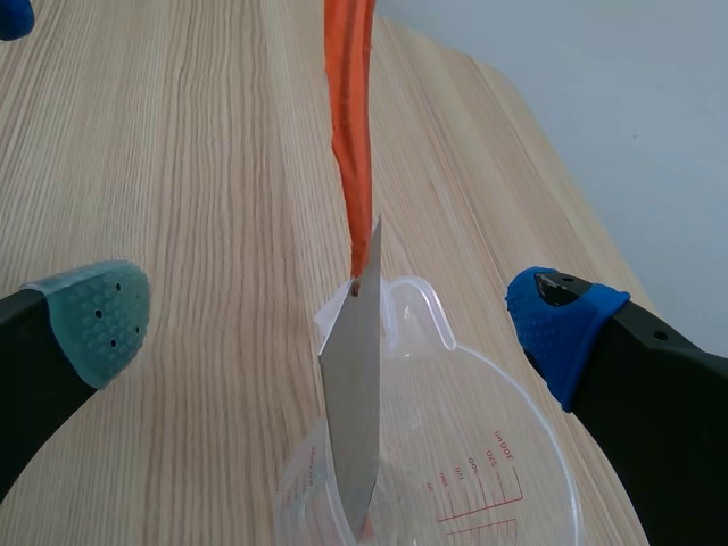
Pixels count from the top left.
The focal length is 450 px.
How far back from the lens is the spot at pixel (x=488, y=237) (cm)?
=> Roughly 38.6 centimeters
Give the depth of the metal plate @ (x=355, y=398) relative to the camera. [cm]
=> Roughly 11.8 centimeters
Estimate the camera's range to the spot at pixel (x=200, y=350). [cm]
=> Roughly 21.1 centimeters
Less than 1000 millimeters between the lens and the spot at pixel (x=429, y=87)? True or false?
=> True
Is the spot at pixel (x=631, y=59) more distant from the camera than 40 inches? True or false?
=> False
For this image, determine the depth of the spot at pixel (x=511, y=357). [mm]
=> Roughly 310 millimeters
